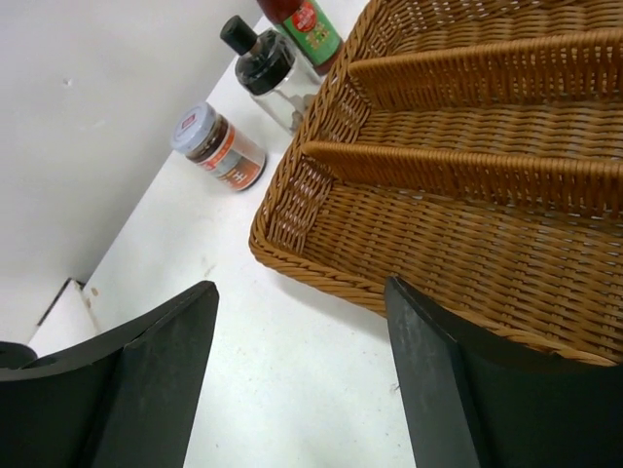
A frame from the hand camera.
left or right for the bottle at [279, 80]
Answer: I'd say left.
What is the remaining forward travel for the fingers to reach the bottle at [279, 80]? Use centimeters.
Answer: About 25.5 cm along the axis.
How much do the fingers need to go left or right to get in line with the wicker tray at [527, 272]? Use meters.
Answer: It comes to 0.135 m right.
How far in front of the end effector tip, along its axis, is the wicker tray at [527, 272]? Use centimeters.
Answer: Close to 5.0 cm.
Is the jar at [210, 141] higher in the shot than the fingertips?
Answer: Yes.
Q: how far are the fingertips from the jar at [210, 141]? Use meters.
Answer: The fingertips are 0.298 m from the jar at [210, 141].
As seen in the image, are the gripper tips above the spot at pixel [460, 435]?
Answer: Yes.
